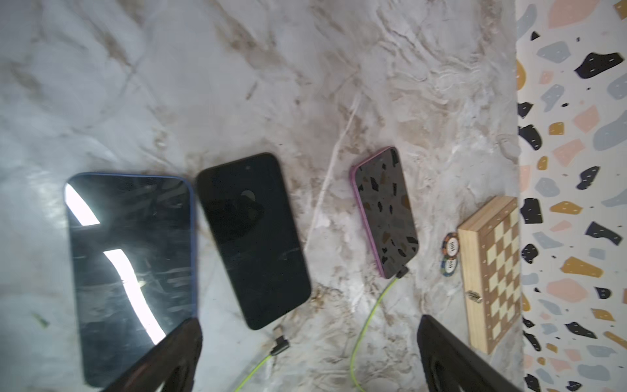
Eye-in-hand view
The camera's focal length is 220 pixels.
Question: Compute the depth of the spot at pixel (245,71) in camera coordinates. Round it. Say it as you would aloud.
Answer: eighteen centimetres

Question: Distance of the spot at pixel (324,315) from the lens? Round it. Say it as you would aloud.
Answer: twenty-five centimetres

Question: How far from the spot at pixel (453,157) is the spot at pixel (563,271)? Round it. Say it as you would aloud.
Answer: forty centimetres

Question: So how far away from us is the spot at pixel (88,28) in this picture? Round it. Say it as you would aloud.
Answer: fourteen centimetres

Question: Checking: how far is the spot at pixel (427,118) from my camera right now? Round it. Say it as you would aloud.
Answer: twenty-nine centimetres

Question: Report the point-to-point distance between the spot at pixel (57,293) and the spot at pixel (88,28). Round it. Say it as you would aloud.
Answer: sixteen centimetres

